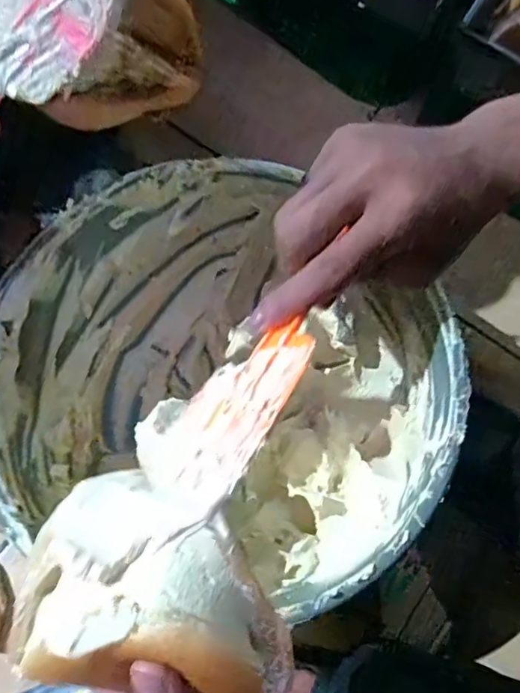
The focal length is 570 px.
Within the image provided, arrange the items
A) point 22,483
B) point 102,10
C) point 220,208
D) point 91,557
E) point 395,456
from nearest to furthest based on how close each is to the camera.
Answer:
point 91,557
point 102,10
point 22,483
point 395,456
point 220,208

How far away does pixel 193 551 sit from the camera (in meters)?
0.215

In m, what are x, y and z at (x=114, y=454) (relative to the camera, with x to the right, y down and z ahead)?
(-0.158, 0.121, 0.612)

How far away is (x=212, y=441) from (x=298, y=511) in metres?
0.304

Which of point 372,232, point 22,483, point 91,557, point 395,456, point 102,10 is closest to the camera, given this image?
point 91,557

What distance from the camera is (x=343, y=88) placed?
2.673ft

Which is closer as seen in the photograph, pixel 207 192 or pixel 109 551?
pixel 109 551

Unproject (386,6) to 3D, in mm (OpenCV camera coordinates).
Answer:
(126, -324, 627)

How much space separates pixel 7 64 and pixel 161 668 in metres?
0.299

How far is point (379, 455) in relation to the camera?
558 mm

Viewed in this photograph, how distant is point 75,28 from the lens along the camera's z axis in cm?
31.0

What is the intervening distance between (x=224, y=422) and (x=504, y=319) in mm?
525

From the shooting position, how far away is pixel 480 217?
12.41 inches

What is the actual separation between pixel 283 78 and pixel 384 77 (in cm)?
15.6

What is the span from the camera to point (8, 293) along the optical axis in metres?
0.504

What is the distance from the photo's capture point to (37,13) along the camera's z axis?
312 mm

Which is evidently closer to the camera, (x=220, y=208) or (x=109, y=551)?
(x=109, y=551)

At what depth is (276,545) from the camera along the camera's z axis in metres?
0.492

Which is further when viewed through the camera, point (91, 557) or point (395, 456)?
point (395, 456)

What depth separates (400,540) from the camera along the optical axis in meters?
0.409

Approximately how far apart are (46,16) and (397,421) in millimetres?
396

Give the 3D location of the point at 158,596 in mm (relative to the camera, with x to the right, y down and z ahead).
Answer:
(-38, 94, 200)

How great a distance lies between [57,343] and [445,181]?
1.330 ft
